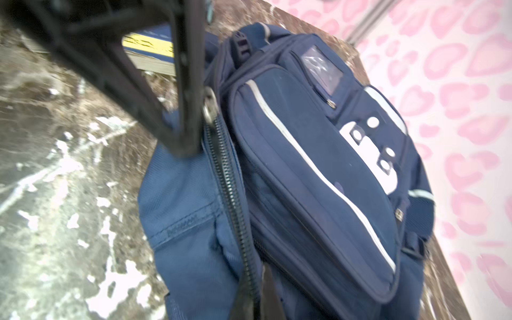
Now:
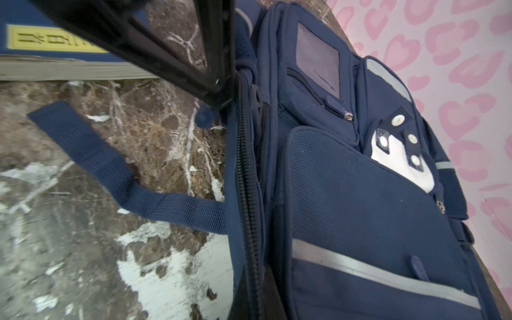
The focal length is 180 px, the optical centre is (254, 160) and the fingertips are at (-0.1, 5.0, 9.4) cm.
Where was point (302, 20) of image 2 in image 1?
[318, 45]
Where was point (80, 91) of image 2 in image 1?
[150, 79]
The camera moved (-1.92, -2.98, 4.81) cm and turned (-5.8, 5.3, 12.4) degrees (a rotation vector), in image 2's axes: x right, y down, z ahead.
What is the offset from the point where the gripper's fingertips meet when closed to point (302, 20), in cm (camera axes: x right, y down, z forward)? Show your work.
In image 1: (318, 45)
Lens distortion: small, but non-square pixels can throw off triangulation
Depth ≈ 22.8 cm
Right of the camera ≈ 6.2 cm
Down from the camera ≈ -16.6 cm
From the fingertips = (right, down, depth) − fingertips = (6.2, -16.6, 22.8) − (-0.1, 5.0, 9.4) = (6.3, -21.6, 13.4) cm
Would the fingertips close on that exact spot? no
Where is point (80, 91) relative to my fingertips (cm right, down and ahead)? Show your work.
In image 1: (150, 79)
Lens distortion: small, but non-square pixels can throw off triangulation
Depth ≈ 16.1 cm
Right of the camera ≈ -15.6 cm
Down from the camera ≈ -5.8 cm
From the fingertips = (right, down, depth) − fingertips = (-15.6, -5.8, 16.1) − (-0.1, 5.0, 9.4) = (-15.5, -10.8, 6.7) cm
Would the fingertips close on that exact spot? no
